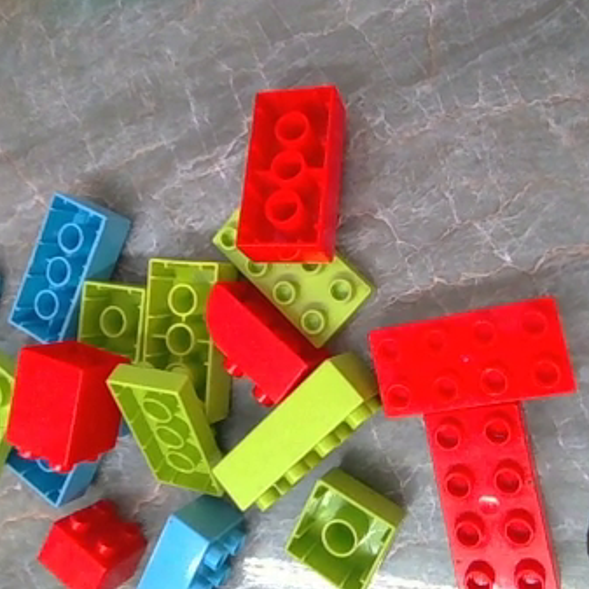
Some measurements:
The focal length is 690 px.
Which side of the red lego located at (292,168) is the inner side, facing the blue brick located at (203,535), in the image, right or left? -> left
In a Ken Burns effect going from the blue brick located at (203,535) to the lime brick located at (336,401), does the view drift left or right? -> right
